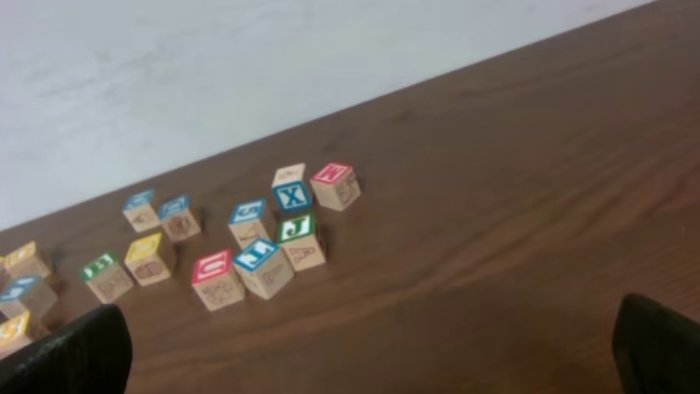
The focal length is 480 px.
Q1. how far apart the spot at pixel (72, 101) and the spot at pixel (378, 207)
(Unit: millimeters) Format: JSON
A1. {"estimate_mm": 401}

Q2. Depth to the spot at pixel (80, 384), please. (Unit: millimeters) Format: JSON
A2. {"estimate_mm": 79}

Q3. Less than 600mm between the lens and the spot at pixel (603, 242)? Format: JSON
A3. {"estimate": true}

Q4. What distance is the spot at pixel (378, 207) from the camera at, in millimeters? Format: JSON
A4. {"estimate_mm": 422}

Q5. is the camera less than 400mm away from the spot at pixel (72, 101)
Format: JSON
A5. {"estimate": false}

